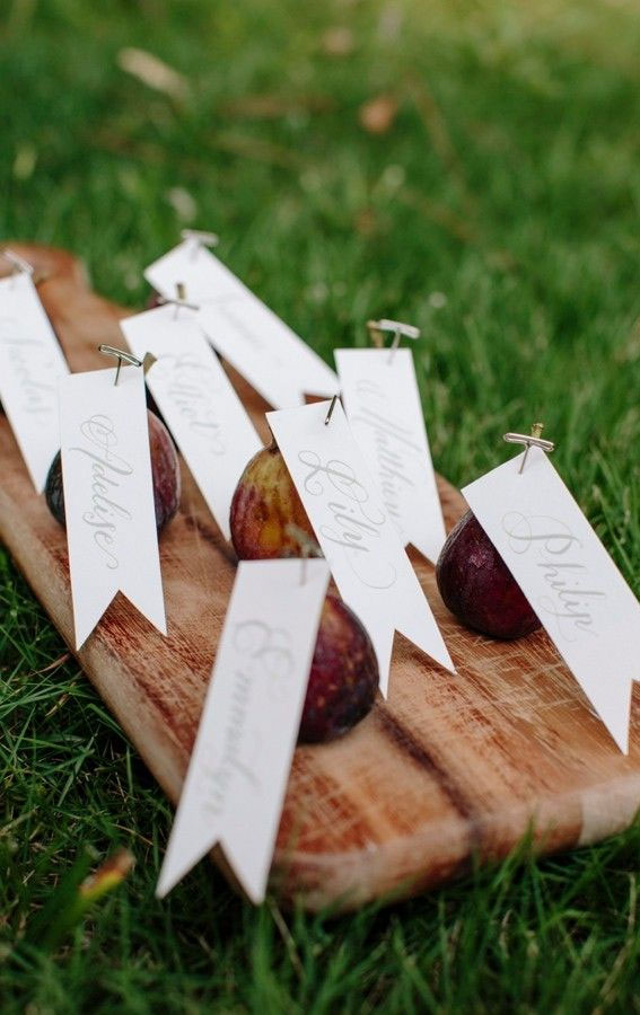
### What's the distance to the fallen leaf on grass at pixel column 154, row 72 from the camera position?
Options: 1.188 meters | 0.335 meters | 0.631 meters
1.188 meters

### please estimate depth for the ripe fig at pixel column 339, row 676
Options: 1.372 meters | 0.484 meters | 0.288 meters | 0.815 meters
0.484 meters

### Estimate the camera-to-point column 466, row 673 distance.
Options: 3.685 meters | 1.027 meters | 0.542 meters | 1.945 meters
0.542 meters

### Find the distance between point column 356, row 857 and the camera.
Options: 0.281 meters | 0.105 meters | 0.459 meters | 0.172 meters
0.459 meters

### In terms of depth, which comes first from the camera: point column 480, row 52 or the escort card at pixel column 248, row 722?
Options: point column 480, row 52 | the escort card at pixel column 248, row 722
the escort card at pixel column 248, row 722

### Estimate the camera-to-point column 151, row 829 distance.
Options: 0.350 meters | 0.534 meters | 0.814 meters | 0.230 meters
0.534 meters

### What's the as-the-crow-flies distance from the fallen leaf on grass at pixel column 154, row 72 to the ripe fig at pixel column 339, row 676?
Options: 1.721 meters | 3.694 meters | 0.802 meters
0.802 meters

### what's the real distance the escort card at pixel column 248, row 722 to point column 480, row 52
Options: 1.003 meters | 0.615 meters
1.003 meters

